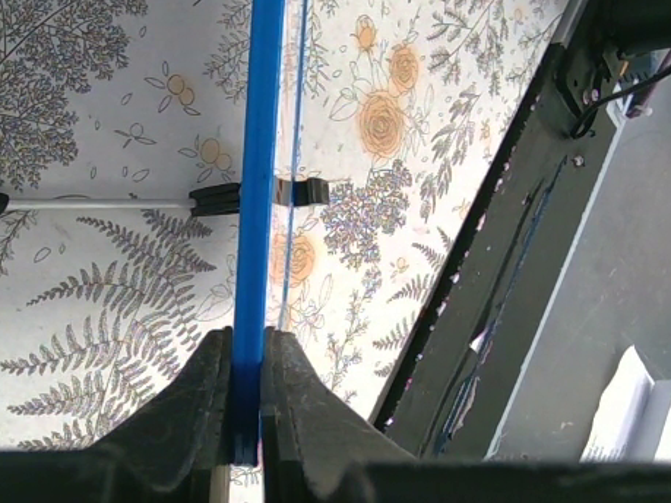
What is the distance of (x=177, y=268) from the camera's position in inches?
12.23

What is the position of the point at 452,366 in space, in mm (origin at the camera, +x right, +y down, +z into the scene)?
(84, 85, 475)

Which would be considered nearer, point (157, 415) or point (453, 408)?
point (157, 415)

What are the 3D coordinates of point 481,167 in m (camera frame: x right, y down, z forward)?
(0.106, -0.062, 0.480)

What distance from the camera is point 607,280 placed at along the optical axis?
63.1 centimetres

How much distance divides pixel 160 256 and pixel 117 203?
0.035 metres

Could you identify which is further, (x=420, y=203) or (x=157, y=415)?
(x=420, y=203)

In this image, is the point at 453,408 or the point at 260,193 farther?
the point at 453,408

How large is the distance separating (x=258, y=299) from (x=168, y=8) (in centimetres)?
22.9

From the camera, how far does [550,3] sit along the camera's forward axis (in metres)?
0.527

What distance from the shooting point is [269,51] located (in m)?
0.111

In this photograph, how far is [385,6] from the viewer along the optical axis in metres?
0.399

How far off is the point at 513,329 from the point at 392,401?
5.66 inches

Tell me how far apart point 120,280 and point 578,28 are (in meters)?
0.441

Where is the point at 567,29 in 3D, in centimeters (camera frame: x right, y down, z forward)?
(18.8, -18.1, 54.3)

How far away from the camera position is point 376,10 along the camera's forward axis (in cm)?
39.4

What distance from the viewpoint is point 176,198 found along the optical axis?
30.6 centimetres

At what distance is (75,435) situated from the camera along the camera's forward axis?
27.9cm

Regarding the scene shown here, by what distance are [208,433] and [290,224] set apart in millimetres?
278

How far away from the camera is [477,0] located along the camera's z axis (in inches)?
18.15

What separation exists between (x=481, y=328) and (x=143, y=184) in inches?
11.82

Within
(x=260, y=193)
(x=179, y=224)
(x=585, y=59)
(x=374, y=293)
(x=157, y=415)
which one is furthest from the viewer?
(x=585, y=59)

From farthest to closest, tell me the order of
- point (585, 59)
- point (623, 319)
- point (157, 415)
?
point (623, 319) → point (585, 59) → point (157, 415)
